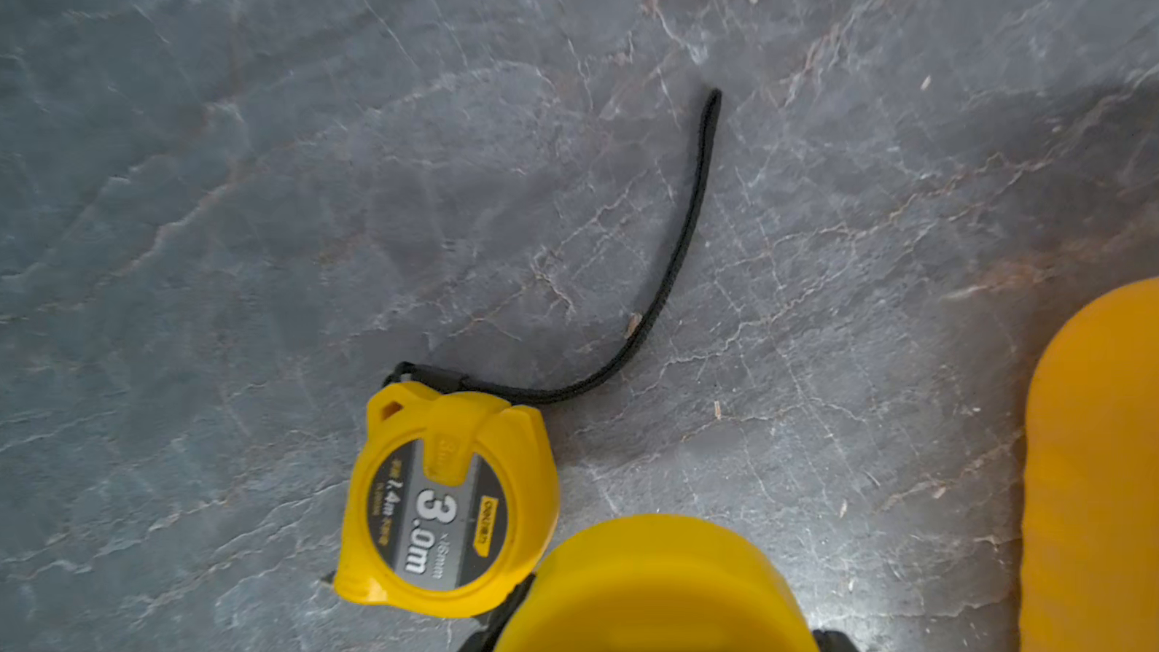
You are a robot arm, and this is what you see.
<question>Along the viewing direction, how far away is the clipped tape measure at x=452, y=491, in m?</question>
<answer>0.134 meters</answer>
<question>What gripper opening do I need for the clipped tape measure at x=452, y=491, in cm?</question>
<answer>5.8 centimeters</answer>
